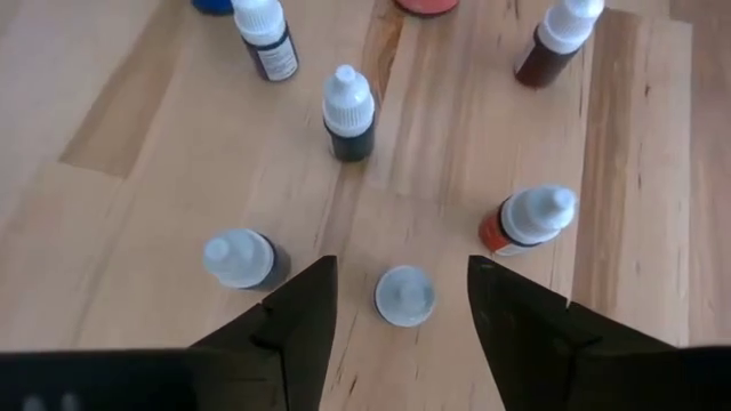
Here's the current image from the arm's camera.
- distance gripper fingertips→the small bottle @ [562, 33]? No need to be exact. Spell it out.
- Ten centimetres.
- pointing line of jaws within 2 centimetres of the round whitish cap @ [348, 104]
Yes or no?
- No.
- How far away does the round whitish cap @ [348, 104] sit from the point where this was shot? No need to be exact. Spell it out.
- Twelve centimetres.
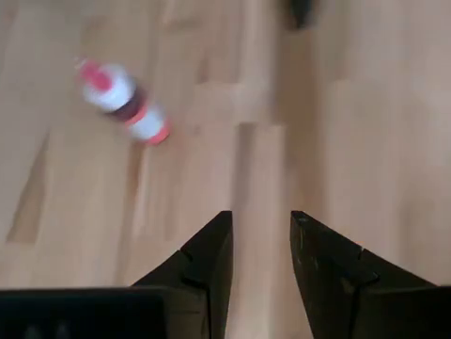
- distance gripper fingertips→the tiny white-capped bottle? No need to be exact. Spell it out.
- Fifteen centimetres.
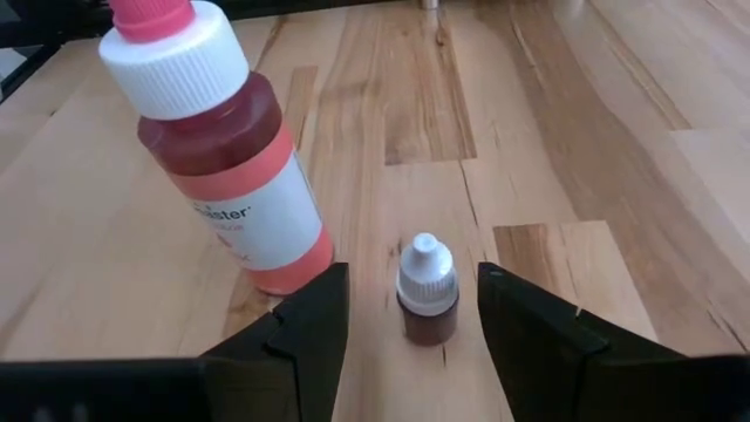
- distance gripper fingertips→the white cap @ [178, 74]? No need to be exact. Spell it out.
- Eight centimetres.
